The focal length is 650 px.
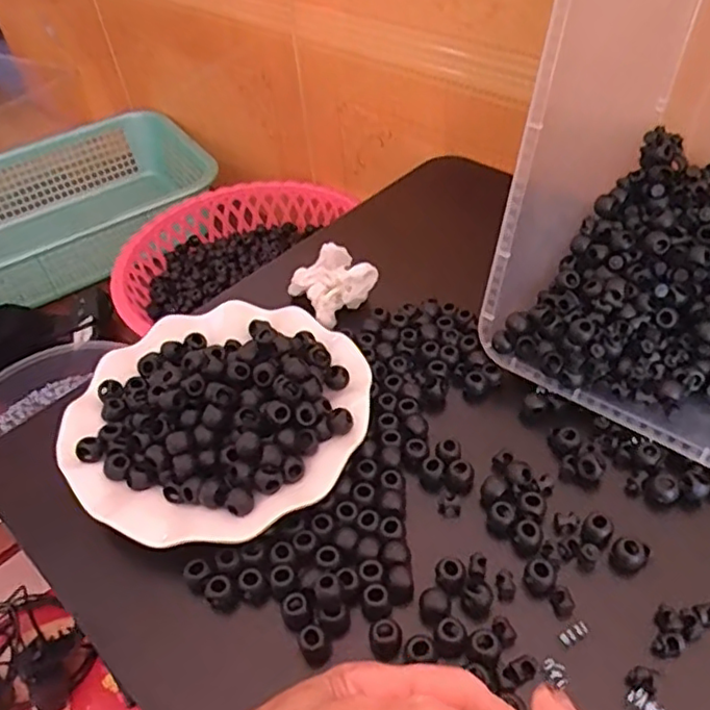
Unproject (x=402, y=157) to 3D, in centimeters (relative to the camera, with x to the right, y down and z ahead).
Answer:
(5.2, -21.5, 71.0)

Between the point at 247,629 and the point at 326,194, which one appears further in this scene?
the point at 326,194

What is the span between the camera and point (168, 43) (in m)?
1.068

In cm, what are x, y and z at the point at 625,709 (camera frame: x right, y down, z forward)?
(12.1, 15.8, 29.1)

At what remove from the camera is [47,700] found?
0.684 metres

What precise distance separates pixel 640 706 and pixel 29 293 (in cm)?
85.4

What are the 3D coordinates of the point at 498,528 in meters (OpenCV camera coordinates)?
(0.079, 0.096, 0.361)

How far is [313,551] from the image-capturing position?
0.346m

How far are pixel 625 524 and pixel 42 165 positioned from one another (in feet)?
3.290

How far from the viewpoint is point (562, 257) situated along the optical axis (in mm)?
436

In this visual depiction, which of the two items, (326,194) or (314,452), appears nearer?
(314,452)

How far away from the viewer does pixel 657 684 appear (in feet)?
0.965

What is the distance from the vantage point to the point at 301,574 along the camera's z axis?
33.6 cm

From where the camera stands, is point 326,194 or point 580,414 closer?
point 580,414

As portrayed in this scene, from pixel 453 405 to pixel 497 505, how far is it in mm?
90

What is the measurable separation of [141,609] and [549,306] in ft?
0.981

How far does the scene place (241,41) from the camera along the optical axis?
1161 millimetres

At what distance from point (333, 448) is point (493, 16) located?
0.396 meters

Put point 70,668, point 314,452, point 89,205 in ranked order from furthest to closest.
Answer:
1. point 89,205
2. point 70,668
3. point 314,452

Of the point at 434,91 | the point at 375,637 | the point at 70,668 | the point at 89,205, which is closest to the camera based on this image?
the point at 375,637

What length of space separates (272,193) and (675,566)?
2.184 feet

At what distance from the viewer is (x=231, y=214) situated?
2.820 feet

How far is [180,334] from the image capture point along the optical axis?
0.458m
